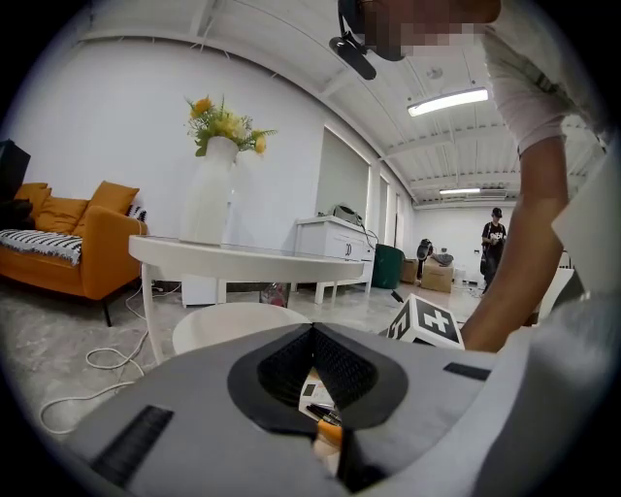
Input: From this vantage point, how far off is the white vase @ (212,193)? (Unit: centimeters)
Output: Around 26 cm.
Input: Is the spot at (291,172) in front of the spot at (198,324), as seen from the camera?
Output: No.
Input: Which one is more distant from the lens: the spot at (353,132) or the spot at (426,221)?
Output: The spot at (426,221).
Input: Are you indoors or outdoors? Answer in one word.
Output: Indoors
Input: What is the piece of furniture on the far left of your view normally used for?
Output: It is a sofa, normally used for sitting or lounging on.
Input: How far does the camera sit from the spot at (343,117)? (Unit: centimeters)
Output: Around 193 cm.
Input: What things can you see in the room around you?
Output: I can see an orange sofa, a round white table with a vase of flowers, a white cabinet, cardboard boxes, a white cable on the floor, a black-and-white marked cube and two people.
